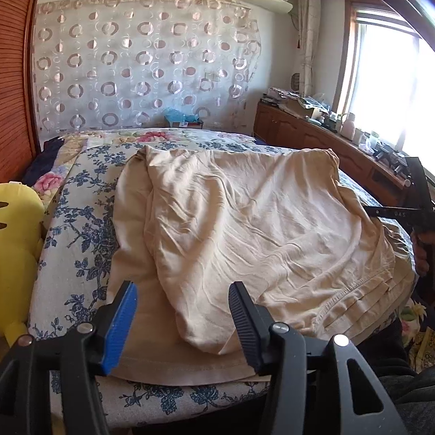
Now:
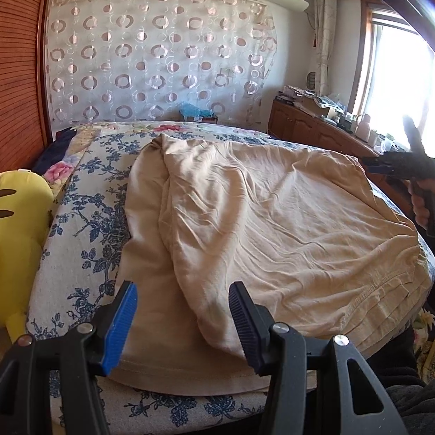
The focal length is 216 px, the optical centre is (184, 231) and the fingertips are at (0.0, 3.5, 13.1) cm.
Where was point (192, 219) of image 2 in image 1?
[173, 228]
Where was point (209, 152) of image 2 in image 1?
[191, 162]
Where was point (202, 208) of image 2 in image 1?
[183, 217]
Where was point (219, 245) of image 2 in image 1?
[197, 251]
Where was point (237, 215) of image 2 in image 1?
[214, 222]
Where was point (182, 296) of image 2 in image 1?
[165, 297]
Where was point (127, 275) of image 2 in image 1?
[117, 281]
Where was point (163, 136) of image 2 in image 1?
[147, 148]
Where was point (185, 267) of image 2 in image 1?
[167, 271]
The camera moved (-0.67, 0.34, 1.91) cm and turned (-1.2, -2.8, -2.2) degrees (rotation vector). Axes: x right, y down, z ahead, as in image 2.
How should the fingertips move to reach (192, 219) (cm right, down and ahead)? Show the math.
Same point in image 1: (173, 228)
Lens distortion: small
With the camera's turn undone = (173, 228) rotated by (1.2, 2.8, 2.2) degrees = (184, 223)
Parallax in x = 184 - 192 = -8 px, too small to triangulate
Depth ≈ 17.8 cm
Right of the camera = (x - centre x) · depth / focal length = (192 - 184) · 17.8 / 216 = 0.7 cm
Down from the camera = (y - centre y) · depth / focal length = (219 - 231) · 17.8 / 216 = -1.0 cm
Offset = (right, down, depth) - fingertips = (0.7, -1.0, 17.8) - (0.0, 3.5, 13.1) = (0.7, -4.5, 4.7) cm
Is that point where the fingertips would close? no
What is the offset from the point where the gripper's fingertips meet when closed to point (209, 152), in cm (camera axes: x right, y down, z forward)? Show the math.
Same point in image 1: (191, 162)
Lens distortion: small
With the camera's turn undone = (191, 162) rotated by (1.2, 2.8, 2.2) degrees = (204, 157)
Parallax in x = 204 - 209 = -5 px, too small to triangulate
Depth ≈ 29.4 cm
Right of the camera ≈ 3.7 cm
Down from the camera ≈ -11.4 cm
Offset = (right, down, depth) - fingertips = (3.7, -11.4, 29.4) - (0.0, 3.5, 13.1) = (3.7, -14.9, 16.3) cm
Is that point where the fingertips would close? no
